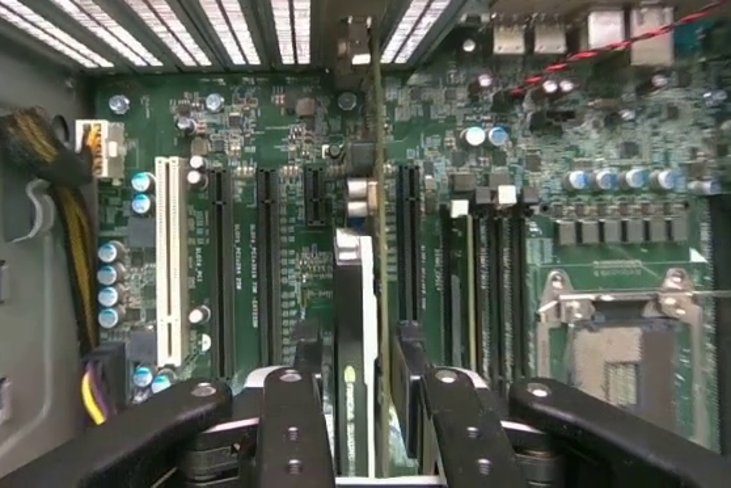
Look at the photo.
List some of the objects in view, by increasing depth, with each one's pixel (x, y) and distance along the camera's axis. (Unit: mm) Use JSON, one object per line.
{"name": "white PCI slot", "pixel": [172, 269], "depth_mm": 214}
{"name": "blue silver capacitor", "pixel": [109, 297], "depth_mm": 216}
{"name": "blue silver capacitor", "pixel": [108, 318], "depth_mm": 217}
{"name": "blue silver capacitor", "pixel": [142, 375], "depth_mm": 217}
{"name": "blue silver capacitor", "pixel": [113, 251], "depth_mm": 218}
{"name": "blue silver capacitor", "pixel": [142, 205], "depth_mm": 218}
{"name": "blue silver capacitor", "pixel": [142, 181], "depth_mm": 218}
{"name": "black RAM slot", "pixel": [223, 277], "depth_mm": 225}
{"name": "black RAM slot", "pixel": [267, 217], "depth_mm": 225}
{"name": "blue silver capacitor", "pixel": [605, 180], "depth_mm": 225}
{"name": "black RAM slot", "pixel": [315, 193], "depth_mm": 225}
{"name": "black RAM slot", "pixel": [409, 197], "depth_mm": 226}
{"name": "blue silver capacitor", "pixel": [578, 180], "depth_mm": 226}
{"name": "blue silver capacitor", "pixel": [497, 137], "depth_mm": 226}
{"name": "black RAM slot", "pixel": [494, 224], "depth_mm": 227}
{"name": "black RAM slot", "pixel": [518, 222], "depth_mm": 227}
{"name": "blue silver capacitor", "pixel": [634, 179], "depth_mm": 228}

